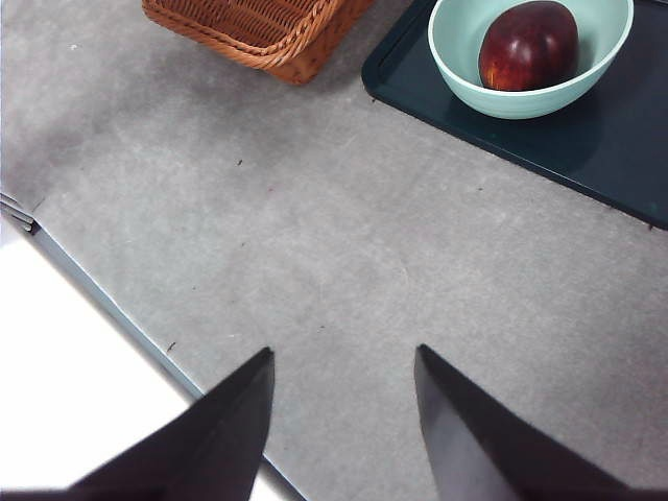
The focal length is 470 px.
The gripper is, relative to the pale teal bowl at <460, 23> in this image, on the left.
On the horizontal axis of the image, the dark tray at <601, 146> is positioned relative to the gripper on the right.
The answer for where the pale teal bowl at <460, 23> is vertically in the image relative to the dark tray at <601, 146> is up.
